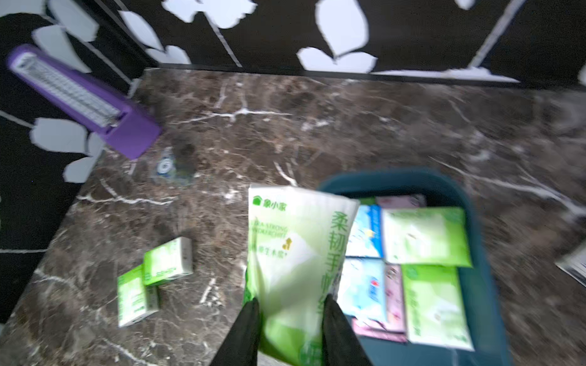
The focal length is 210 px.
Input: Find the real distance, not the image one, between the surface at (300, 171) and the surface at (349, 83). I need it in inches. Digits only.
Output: 6.6
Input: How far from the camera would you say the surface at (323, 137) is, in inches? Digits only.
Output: 13.7
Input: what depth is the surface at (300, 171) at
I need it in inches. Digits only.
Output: 13.4
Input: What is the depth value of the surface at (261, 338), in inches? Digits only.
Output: 3.4
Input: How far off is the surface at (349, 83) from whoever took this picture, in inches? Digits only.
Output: 14.5
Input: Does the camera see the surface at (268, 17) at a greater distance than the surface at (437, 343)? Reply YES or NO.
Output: YES
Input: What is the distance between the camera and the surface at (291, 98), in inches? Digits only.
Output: 15.4
